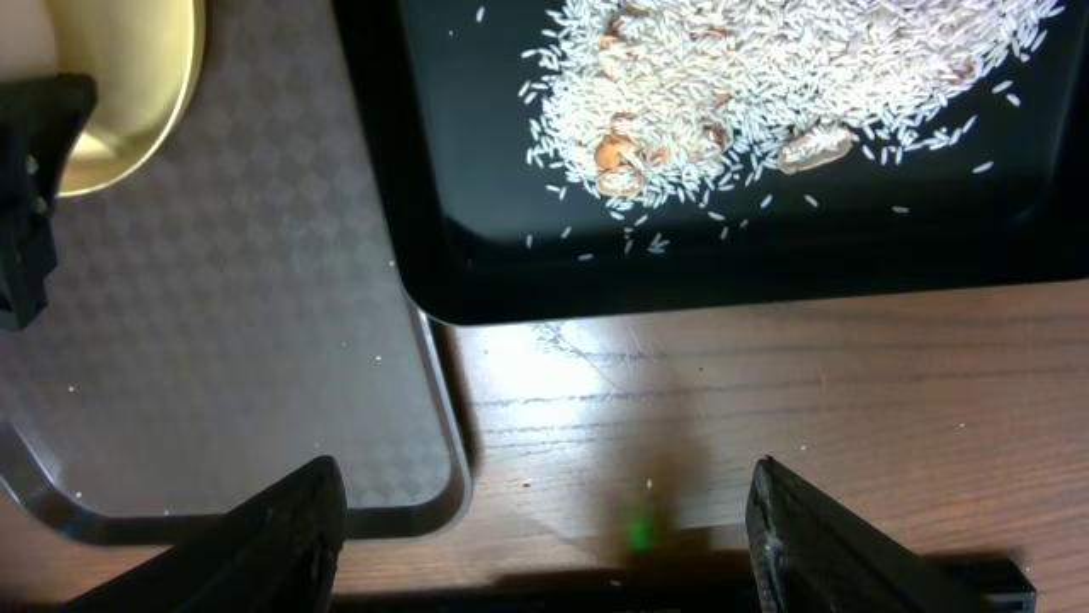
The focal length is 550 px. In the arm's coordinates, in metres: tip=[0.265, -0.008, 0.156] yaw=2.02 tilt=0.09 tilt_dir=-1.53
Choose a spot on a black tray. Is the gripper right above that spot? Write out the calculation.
Black tray: at (992, 229)
Where the gripper would land: (572, 240)
Gap right in the picture ~ 0.172 m
Gap up in the picture ~ 0.012 m
Picture right, in the arm's axes = (cos(yaw), sin(yaw)) = (cos(2.02), sin(2.02)) = (-0.434, 0.901)
Picture up, in the arm's axes = (-sin(yaw), cos(yaw)) = (-0.901, -0.434)
Move = gap right * picture right + gap up * picture up = 0.172 * (-0.434, 0.901) + 0.012 * (-0.901, -0.434) = (-0.085, 0.150) m
New position = tip + move = (0.265, -0.008) + (-0.085, 0.150) = (0.180, 0.142) m
Length of the move = sqrt((-0.085)**2 + 0.150**2) = 0.172 m
Lined up (within 0.02 m)? 0.172 >= 0.02, so no
